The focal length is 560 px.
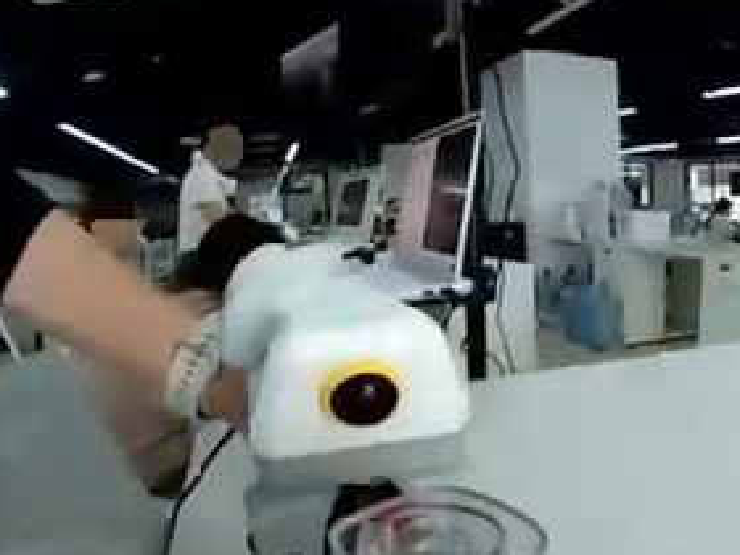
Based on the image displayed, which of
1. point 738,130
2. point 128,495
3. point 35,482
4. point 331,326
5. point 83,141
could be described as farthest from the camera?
point 83,141

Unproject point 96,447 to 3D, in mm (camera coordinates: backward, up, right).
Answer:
(-387, -126, -220)

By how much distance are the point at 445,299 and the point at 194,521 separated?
448mm

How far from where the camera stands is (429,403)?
0.18 m

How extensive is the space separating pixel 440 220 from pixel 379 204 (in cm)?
89.3

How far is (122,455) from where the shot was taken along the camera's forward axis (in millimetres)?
419

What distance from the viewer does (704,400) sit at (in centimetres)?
58.2

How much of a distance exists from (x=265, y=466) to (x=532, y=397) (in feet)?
1.79

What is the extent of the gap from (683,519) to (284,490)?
1.065 feet

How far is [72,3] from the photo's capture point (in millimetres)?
3097

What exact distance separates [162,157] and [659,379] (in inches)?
213.52

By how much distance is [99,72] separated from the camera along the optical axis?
431.7 cm

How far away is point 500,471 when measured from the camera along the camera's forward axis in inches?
18.49

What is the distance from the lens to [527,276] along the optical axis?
2.46 meters

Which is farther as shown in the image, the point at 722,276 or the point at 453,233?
the point at 722,276

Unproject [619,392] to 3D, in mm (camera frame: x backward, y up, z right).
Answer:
(-652, -144, 320)

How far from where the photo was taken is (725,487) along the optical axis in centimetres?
37.4

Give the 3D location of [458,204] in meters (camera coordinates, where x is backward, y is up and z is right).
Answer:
(-0.770, 0.103, 0.122)

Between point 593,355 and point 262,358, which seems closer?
point 262,358

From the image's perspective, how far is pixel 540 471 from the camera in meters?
0.46

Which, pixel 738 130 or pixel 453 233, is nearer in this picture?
pixel 453 233

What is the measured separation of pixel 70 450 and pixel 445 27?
0.55 meters

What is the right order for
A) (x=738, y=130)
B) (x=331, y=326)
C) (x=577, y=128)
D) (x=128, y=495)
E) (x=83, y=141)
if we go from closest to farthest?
1. (x=331, y=326)
2. (x=128, y=495)
3. (x=577, y=128)
4. (x=738, y=130)
5. (x=83, y=141)
